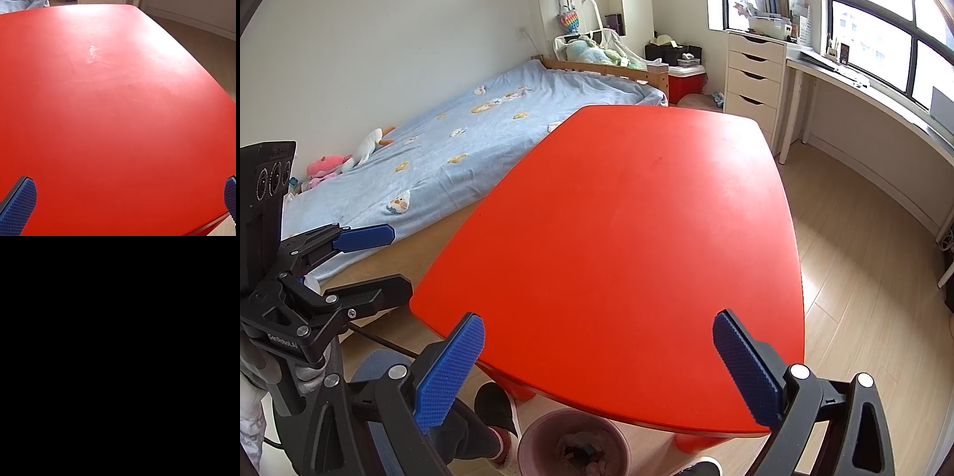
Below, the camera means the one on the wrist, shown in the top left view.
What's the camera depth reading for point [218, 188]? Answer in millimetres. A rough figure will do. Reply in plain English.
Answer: Seen from the camera, point [218, 188] lies at a depth of 290mm.
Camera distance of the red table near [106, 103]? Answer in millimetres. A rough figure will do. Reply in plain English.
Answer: The photo places the red table near [106, 103] at a depth of 384mm.
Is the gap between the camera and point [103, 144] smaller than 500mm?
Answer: Yep.
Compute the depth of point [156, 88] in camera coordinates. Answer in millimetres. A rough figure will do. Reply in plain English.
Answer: The estimated depth of point [156, 88] from the camera is 428mm.
